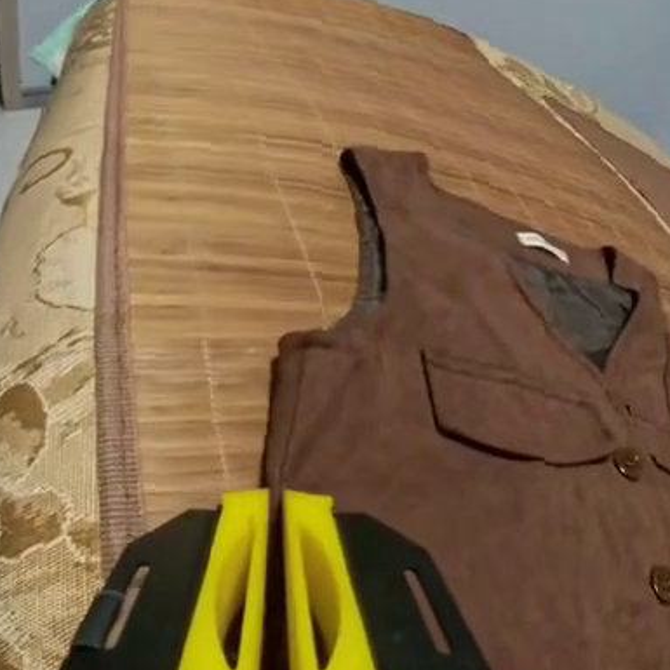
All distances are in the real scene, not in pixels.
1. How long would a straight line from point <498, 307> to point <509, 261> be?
7.4 centimetres.
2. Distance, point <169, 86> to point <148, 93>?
3.2 centimetres.
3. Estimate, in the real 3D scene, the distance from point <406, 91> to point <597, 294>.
41.6 centimetres.
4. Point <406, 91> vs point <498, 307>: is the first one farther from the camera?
Yes.
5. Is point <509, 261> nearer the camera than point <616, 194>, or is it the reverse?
Point <509, 261>.
